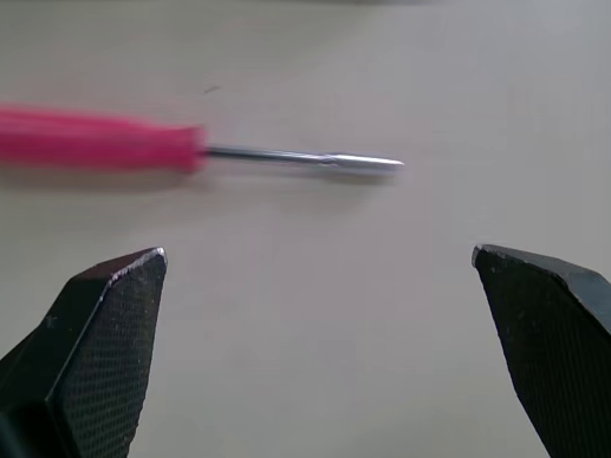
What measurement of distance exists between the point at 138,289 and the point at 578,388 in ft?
0.24

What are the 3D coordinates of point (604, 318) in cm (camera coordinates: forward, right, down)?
(6.7, 4.2, 1.3)

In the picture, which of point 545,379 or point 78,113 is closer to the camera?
point 545,379

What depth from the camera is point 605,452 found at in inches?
2.55

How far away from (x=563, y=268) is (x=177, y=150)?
0.474 feet

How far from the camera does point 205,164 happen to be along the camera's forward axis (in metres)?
0.20

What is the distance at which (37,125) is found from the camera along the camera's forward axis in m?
0.16

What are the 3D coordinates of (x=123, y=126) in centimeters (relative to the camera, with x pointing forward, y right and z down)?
(17.5, -7.1, -4.0)

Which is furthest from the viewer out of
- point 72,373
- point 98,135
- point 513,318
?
point 98,135

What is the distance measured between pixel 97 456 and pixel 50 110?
15.6 centimetres

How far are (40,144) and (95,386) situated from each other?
132mm

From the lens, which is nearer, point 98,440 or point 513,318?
point 98,440

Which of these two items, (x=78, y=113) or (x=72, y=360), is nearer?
(x=72, y=360)

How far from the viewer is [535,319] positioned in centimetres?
8.1

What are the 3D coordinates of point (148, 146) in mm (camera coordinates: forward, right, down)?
(177, -62, -32)

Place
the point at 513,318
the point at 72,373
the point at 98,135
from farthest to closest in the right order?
the point at 98,135
the point at 513,318
the point at 72,373

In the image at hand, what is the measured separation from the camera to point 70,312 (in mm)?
65

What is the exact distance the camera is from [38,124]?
6.43 inches

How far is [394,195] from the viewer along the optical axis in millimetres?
222

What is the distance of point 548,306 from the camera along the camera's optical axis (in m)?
0.08

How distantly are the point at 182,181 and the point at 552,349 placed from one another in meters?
0.15

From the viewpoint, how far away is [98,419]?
6.4 cm

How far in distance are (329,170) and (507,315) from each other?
13.2 centimetres
